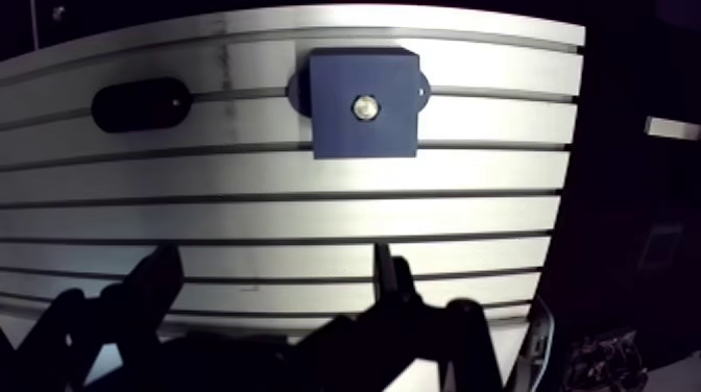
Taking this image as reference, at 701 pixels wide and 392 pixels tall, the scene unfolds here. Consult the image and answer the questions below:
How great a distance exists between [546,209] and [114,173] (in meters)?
0.45

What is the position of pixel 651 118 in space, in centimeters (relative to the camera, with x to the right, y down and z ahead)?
(130.0, -37.8, 130.6)

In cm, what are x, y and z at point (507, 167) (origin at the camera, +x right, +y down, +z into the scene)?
(15.6, -3.8, 36.5)

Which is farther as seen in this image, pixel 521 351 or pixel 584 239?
pixel 584 239

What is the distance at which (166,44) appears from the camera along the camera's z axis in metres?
0.31

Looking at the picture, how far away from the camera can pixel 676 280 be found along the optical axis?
1.75 meters

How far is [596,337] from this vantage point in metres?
1.81

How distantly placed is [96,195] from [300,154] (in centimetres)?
22.8

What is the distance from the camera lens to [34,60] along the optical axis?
294mm

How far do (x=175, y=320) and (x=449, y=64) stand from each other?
41.8 cm

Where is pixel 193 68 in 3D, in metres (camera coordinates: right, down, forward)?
(-0.132, -0.120, 0.314)

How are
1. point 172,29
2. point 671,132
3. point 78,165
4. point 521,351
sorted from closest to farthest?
point 172,29 < point 78,165 < point 521,351 < point 671,132

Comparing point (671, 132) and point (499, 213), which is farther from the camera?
point (671, 132)

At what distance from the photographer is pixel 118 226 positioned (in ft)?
1.26

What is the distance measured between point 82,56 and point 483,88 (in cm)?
37.7

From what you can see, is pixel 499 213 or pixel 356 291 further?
pixel 356 291

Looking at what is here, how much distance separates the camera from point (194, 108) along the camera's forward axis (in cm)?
33.1

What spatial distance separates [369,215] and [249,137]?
0.443ft

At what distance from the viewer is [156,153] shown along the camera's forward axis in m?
0.35

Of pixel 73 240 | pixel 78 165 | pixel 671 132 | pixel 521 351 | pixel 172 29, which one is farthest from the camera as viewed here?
pixel 671 132

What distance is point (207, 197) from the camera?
1.240 feet

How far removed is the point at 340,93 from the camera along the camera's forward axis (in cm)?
26.2

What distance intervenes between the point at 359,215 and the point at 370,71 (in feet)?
0.53
